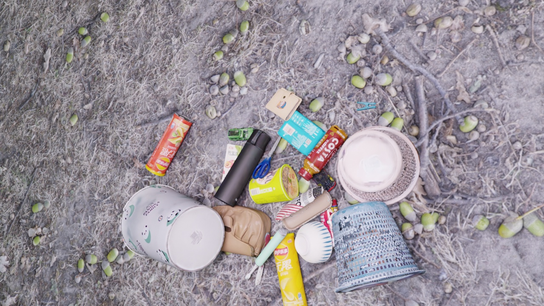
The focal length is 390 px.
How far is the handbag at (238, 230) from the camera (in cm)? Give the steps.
Opposite edges: (213, 207), (258, 255)
Actual size across the line of sight ≈ 20.0 cm
Size in the image = √((258 − 213)² + (255 − 207)²) = 66 px
Distance from the camera = focal length × actual size ÷ size in the image = 390 × 20.0 ÷ 66 = 118.2 cm
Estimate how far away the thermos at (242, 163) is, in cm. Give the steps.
Opposite edges: (264, 132), (223, 202)
Actual size across the line of sight ≈ 24.6 cm
Size in the image = √((264 − 223)² + (202 − 132)²) = 81 px
Distance from the camera = focal length × actual size ÷ size in the image = 390 × 24.6 ÷ 81 = 118.4 cm
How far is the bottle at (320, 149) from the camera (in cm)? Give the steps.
Opposite edges: (341, 128), (303, 177)
Actual size across the line of sight ≈ 17.8 cm
Size in the image = √((341 − 303)² + (177 − 128)²) = 62 px
Distance from the camera = focal length × actual size ÷ size in the image = 390 × 17.8 ÷ 62 = 112.0 cm
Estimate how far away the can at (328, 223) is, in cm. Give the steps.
Opposite edges: (336, 201), (332, 246)
Actual size across the line of sight ≈ 12.8 cm
Size in the image = √((336 − 332)² + (246 − 201)²) = 45 px
Distance from the camera = focal length × actual size ÷ size in the image = 390 × 12.8 ÷ 45 = 110.9 cm
